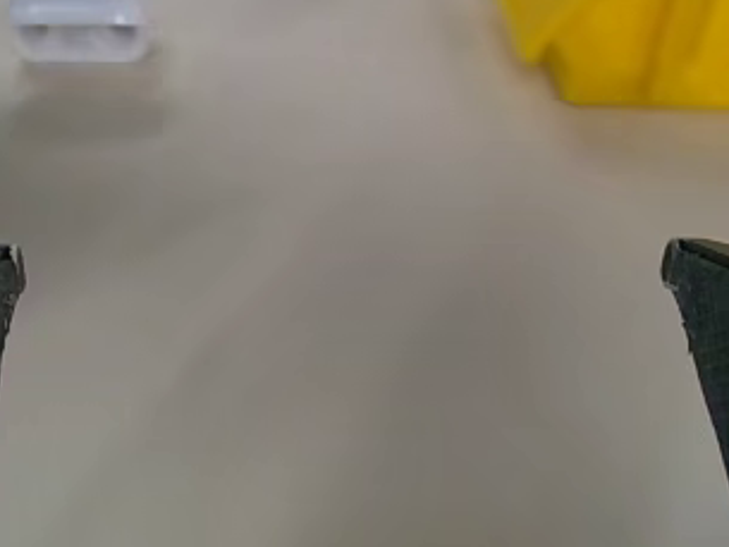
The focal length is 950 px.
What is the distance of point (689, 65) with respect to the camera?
1.213ft

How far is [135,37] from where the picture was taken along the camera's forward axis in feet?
1.181

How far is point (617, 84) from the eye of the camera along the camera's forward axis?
37.2 centimetres

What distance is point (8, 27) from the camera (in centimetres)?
38.5

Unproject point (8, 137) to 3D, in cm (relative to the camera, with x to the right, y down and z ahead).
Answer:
(-12.5, -4.8, 32.2)

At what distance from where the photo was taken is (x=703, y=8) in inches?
13.89

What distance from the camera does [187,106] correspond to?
0.351 metres

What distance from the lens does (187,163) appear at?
321 millimetres

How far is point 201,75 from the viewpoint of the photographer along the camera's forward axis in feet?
1.214

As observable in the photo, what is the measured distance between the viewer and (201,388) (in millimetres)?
244

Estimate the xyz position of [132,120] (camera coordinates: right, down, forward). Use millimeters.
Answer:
(-85, -56, 339)

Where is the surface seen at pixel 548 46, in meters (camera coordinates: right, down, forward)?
(0.070, -0.088, 0.366)
